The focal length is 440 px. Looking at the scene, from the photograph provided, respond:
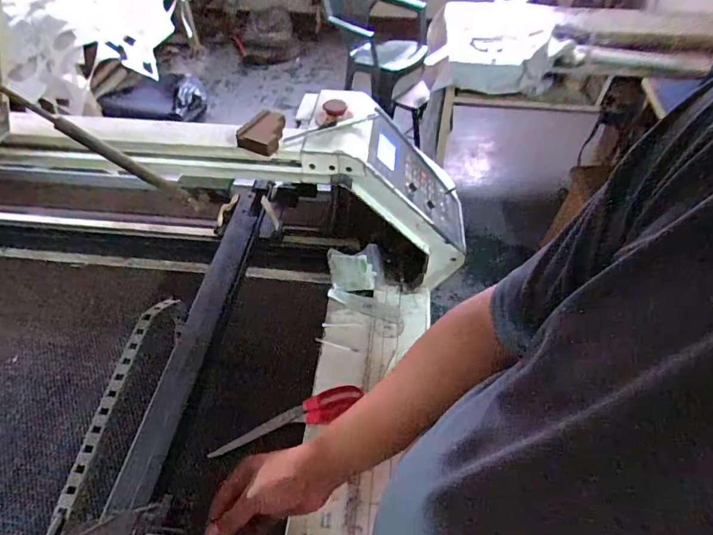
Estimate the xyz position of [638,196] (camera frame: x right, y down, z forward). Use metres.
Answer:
(0.180, -0.045, 0.280)

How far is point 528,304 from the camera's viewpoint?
0.395 m

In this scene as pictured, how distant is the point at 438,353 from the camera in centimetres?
50.6

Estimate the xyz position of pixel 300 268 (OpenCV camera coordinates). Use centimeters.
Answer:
(-11.0, 0.3, 86.3)

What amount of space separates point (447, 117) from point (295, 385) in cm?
184.0

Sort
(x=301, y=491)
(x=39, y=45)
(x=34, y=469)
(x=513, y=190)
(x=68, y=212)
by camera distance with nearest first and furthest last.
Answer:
(x=301, y=491) → (x=34, y=469) → (x=68, y=212) → (x=39, y=45) → (x=513, y=190)

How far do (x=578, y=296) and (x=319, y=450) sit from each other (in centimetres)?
34.0

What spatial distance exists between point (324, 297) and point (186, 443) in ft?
1.087

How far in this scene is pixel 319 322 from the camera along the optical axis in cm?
78.4

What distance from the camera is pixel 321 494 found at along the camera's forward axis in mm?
496

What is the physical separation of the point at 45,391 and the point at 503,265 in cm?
181.3

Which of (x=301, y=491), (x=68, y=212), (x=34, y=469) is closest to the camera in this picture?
(x=301, y=491)

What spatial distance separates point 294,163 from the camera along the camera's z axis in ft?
2.170

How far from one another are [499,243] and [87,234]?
1909 millimetres

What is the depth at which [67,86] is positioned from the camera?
1.965 meters

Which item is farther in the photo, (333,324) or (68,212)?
(68,212)

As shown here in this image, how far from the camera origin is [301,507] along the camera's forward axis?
1.635 ft

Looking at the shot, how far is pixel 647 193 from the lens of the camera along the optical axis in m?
0.271

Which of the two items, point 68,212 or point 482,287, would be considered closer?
point 68,212

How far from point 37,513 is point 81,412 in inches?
5.47

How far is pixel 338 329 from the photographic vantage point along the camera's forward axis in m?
0.779

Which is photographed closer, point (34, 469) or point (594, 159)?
point (34, 469)

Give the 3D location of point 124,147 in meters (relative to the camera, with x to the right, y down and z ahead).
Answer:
(-0.347, -0.180, 0.656)
